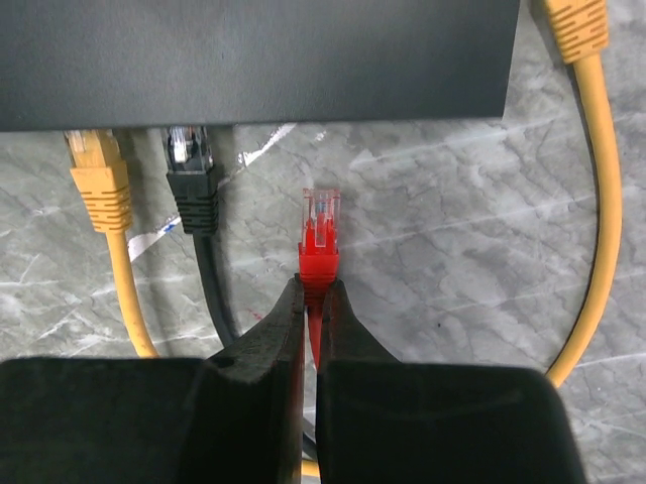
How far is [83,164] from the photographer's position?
11.6 centimetres

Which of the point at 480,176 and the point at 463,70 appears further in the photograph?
the point at 480,176

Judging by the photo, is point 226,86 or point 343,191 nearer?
point 226,86

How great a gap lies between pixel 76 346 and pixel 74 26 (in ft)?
0.436

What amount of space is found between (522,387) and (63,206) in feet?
0.521

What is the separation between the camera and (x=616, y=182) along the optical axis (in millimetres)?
124

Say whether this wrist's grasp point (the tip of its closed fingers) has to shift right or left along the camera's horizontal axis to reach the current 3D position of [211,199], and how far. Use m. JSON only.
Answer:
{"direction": "left", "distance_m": 0.032}

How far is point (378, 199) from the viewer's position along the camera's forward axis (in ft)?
0.442

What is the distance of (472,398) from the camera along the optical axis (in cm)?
3.2

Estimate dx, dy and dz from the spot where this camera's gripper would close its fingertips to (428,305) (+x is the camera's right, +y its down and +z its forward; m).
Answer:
(0.043, 0.006, 0.003)

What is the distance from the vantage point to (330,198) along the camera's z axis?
0.425 feet

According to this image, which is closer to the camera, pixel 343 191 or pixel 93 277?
pixel 343 191

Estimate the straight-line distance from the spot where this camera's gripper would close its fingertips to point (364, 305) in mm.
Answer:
20

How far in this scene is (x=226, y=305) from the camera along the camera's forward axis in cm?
15.6

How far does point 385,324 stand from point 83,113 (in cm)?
12.1

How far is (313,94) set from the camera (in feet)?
0.315

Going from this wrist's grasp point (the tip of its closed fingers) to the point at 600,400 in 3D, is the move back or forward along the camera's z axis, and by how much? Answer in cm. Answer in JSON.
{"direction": "forward", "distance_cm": 2.0}

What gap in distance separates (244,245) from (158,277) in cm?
3.8

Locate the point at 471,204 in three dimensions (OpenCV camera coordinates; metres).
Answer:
(0.048, -0.012, 0.134)

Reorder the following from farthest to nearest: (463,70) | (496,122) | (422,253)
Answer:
(422,253)
(496,122)
(463,70)

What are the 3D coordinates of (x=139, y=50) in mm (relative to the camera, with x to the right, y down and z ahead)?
(-46, -46, 96)

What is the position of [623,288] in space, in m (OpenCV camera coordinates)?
(0.108, 0.018, 0.145)

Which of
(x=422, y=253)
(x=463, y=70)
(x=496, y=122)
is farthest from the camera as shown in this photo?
(x=422, y=253)

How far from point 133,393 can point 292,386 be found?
0.137ft

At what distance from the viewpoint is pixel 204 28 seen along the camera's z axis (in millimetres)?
93

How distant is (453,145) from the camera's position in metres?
0.126

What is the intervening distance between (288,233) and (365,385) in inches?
4.40
